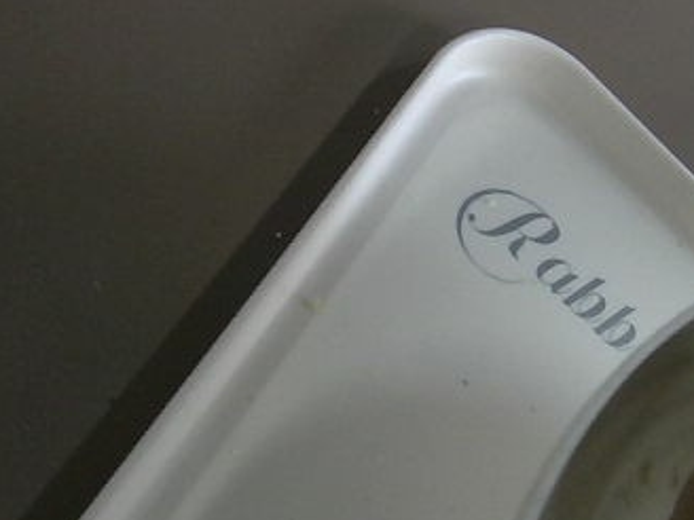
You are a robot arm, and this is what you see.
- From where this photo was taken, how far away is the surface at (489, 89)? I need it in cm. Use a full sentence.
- Relative to the camera, the surface at (489, 89) sits at a depth of 25.4cm.
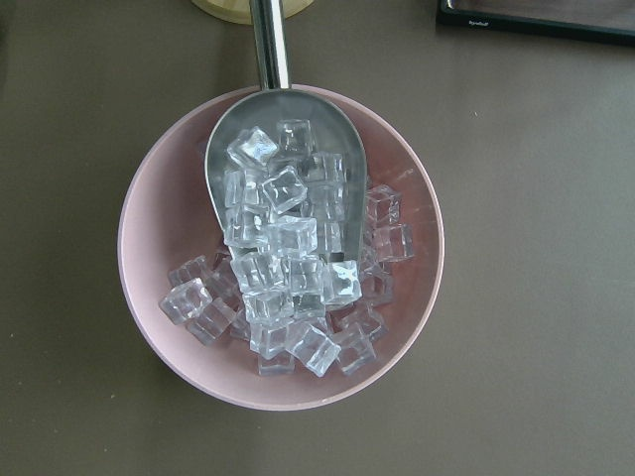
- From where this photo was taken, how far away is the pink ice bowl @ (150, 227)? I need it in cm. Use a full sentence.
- Relative to the camera, the pink ice bowl @ (150, 227) sits at a depth of 30.5cm.
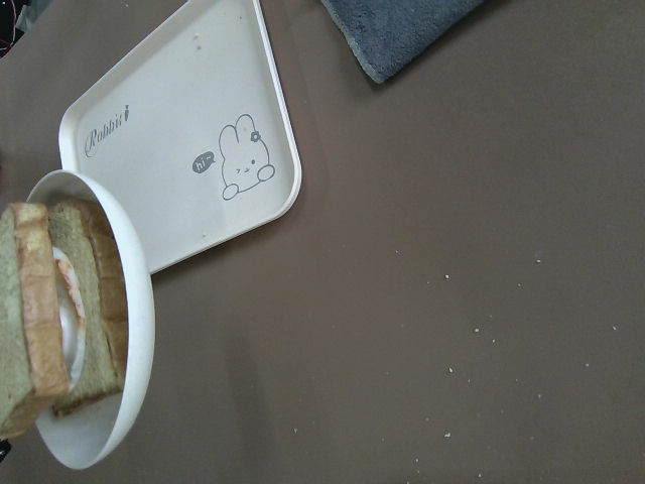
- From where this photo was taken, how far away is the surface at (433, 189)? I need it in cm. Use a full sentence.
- Relative to the camera, the surface at (433, 189) sits at a depth of 30.0cm.
